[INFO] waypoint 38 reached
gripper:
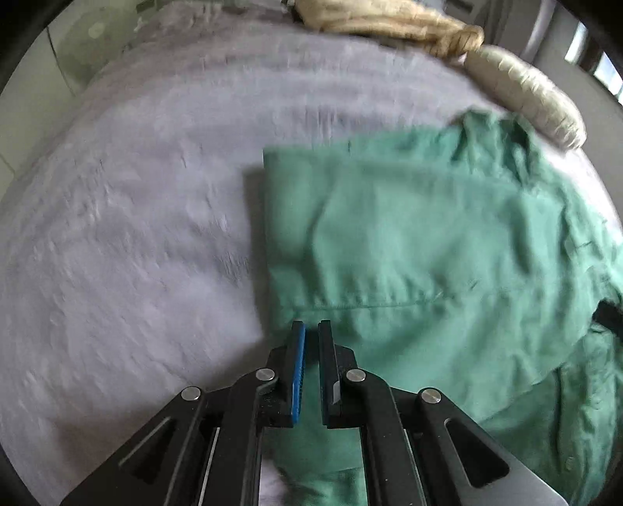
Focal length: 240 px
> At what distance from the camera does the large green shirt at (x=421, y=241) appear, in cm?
That's 13.7 cm.
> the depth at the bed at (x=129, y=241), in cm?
The camera is 12.8 cm from the bed at (x=129, y=241).
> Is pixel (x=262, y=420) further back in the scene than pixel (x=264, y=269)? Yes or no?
No.
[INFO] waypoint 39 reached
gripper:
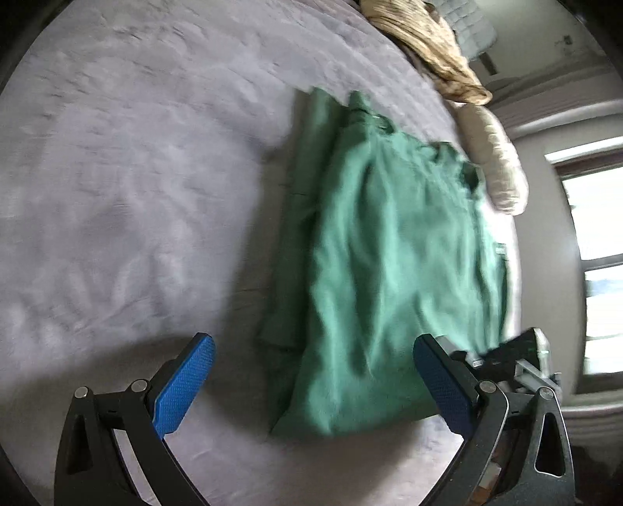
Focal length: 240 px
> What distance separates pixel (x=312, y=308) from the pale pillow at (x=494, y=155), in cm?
Roughly 62.6 cm in a straight line.
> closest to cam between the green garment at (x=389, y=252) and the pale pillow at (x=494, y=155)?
Going with the green garment.
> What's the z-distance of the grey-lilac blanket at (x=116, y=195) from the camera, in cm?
That's 7.5 cm.
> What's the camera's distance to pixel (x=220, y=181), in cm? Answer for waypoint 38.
About 15.4 cm from the camera.
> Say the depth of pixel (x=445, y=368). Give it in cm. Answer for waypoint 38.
Looks like 11.1 cm.
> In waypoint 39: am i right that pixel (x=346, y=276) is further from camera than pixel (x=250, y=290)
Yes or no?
Yes.
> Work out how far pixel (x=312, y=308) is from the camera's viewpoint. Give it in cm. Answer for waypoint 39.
Its depth is about 12.3 cm.
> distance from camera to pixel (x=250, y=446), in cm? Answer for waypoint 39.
It's about 9.7 cm away.
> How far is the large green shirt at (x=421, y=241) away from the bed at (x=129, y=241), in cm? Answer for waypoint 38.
About 19.3 cm, straight-line.
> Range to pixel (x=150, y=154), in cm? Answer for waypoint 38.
It's roughly 15.7 cm from the lens.
